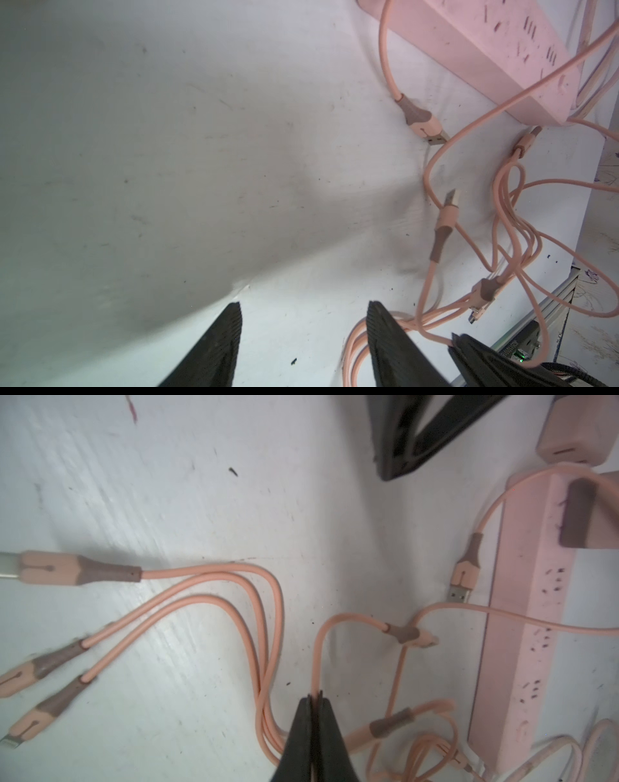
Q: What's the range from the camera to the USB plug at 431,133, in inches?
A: 5.4in.
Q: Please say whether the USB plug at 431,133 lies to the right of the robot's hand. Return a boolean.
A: True
